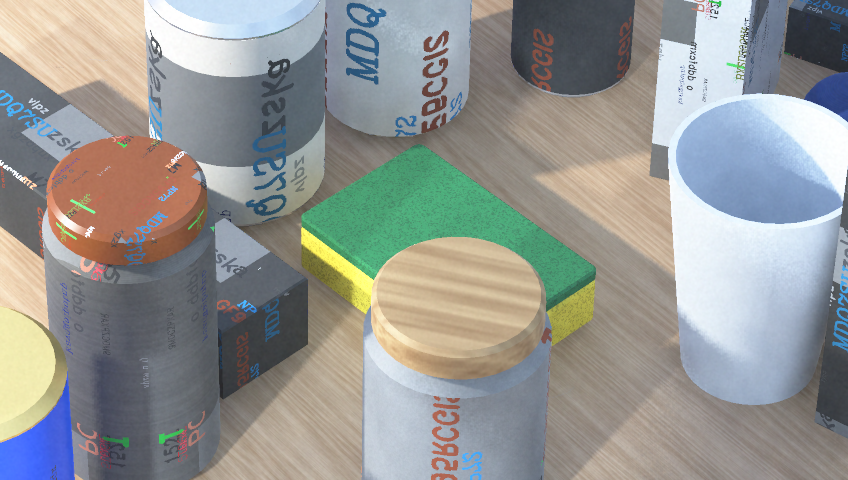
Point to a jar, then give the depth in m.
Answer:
(456,365), 1.348 m

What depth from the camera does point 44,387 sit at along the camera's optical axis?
1321 millimetres

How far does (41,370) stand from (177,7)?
21.1 centimetres

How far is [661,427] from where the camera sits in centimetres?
146.6

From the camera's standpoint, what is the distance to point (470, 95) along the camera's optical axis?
1613 mm

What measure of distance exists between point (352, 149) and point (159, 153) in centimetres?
22.3

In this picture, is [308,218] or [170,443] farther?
[308,218]

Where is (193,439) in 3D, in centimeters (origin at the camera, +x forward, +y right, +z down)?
(142.0, -8.9, 7.7)

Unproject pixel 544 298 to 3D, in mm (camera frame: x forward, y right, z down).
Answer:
(1368, 45, 22)

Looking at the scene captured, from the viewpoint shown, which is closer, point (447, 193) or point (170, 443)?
point (170, 443)

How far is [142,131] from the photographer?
159.2cm

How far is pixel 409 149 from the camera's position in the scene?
1.542m

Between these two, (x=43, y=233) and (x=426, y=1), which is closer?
(x=43, y=233)

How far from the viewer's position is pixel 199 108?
150.1 centimetres

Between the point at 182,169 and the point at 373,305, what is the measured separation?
87 millimetres

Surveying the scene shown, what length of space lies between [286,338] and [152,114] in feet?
0.391

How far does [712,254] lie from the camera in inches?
55.81

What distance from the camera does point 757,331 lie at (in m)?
1.441
